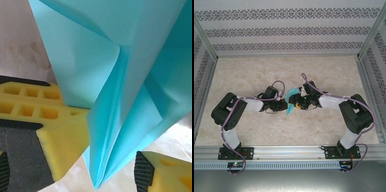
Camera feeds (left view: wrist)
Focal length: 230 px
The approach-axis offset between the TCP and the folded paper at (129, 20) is 3.6 centimeters.
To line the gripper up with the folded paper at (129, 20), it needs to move 2.6 centimeters right.
